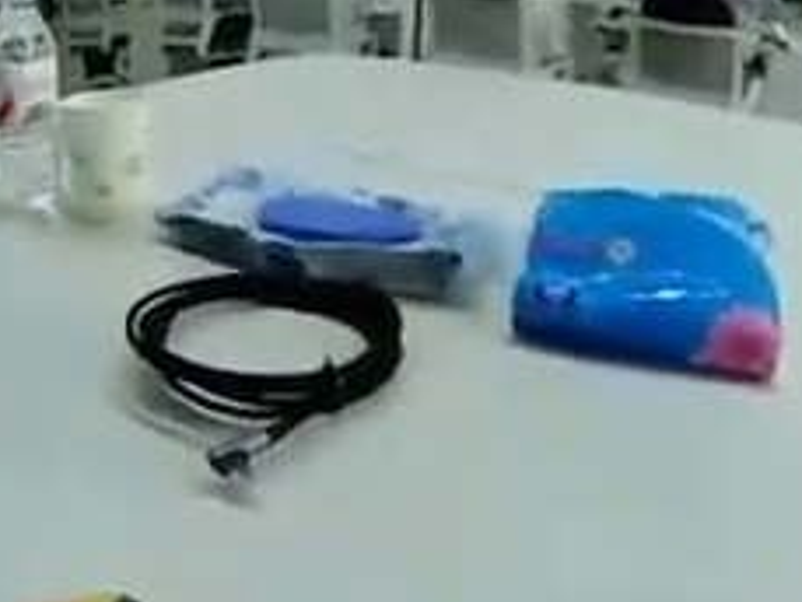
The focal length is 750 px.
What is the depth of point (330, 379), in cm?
29.7
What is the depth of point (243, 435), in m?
0.288
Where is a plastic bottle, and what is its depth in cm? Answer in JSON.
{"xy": [12, 78], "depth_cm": 45.1}
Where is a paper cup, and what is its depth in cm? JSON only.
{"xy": [106, 120], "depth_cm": 45.7}
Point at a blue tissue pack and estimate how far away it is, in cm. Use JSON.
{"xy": [642, 278], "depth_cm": 36.1}
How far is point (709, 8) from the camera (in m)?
2.575
